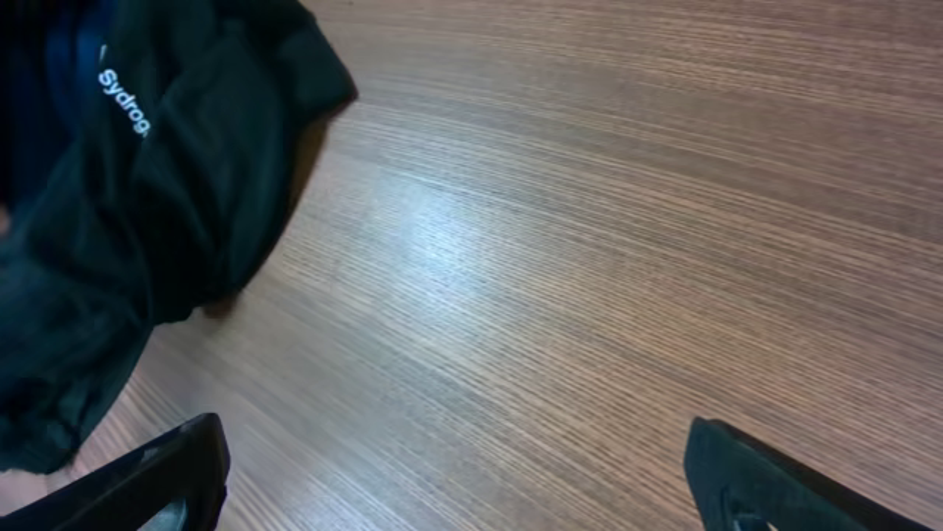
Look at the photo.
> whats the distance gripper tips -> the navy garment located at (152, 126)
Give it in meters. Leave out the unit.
0.379
